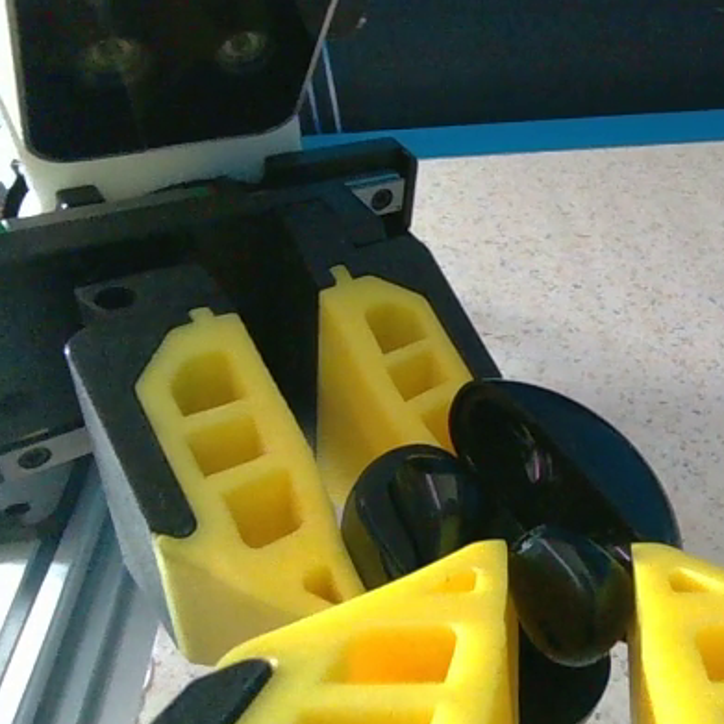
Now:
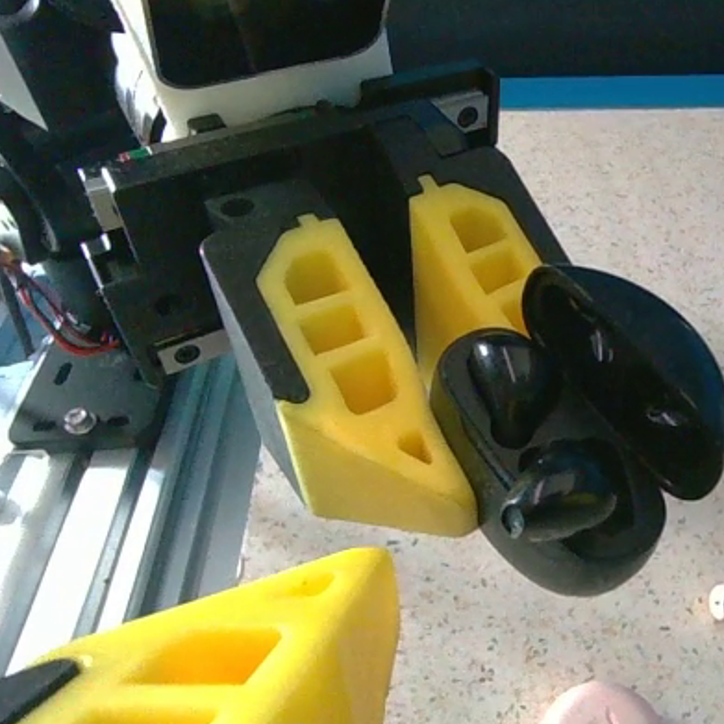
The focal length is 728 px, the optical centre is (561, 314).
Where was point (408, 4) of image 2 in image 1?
[356, 55]
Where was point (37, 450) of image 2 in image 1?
out of view
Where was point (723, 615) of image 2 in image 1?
hidden
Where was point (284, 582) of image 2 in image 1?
on the gripper
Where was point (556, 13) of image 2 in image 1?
[510, 57]
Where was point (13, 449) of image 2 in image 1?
out of view
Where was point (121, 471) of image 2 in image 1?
[18, 570]
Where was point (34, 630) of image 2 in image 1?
out of view
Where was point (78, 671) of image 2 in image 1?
on the gripper
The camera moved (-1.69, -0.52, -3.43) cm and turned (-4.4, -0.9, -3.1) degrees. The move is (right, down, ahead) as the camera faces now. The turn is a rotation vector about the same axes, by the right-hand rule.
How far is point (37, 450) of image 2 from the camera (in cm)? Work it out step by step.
In image 1: out of view, so can't triangulate
Estimated depth ≈ 35.7 cm
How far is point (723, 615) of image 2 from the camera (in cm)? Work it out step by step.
In image 1: hidden, so can't triangulate
Estimated depth ≈ 31.2 cm
